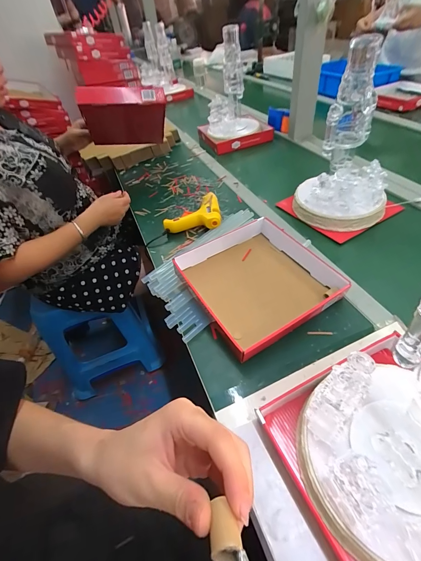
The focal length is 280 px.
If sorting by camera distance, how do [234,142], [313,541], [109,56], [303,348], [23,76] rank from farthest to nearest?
[23,76]
[109,56]
[234,142]
[303,348]
[313,541]

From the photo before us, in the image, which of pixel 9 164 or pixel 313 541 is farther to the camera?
pixel 9 164

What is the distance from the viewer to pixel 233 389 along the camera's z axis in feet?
1.38

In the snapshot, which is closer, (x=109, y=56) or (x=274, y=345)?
(x=274, y=345)

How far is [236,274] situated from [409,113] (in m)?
1.13

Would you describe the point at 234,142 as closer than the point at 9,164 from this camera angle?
No

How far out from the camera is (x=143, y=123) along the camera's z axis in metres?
0.86

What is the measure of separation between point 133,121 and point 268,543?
97.0 centimetres

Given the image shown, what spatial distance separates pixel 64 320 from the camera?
3.183ft

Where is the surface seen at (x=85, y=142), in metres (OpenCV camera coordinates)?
(-0.428, -0.473, 0.958)

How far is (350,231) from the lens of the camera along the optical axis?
647 mm

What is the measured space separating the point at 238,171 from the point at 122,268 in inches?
25.38

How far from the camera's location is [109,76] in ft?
3.97

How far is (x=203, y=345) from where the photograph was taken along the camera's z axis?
1.594ft

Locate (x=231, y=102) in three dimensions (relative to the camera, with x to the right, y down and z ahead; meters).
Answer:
(0.083, -0.692, 1.090)

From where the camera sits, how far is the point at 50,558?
1.175 feet

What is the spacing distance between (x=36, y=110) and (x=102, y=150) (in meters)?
0.46

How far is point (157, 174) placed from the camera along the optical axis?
39.42 inches

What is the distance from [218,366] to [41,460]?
25.3 centimetres

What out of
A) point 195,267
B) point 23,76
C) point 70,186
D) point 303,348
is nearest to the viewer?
point 303,348

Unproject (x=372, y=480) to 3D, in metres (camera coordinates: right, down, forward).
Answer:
(0.141, 0.174, 0.243)

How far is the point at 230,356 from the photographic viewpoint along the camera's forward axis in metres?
0.46

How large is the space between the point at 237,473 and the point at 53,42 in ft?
5.22
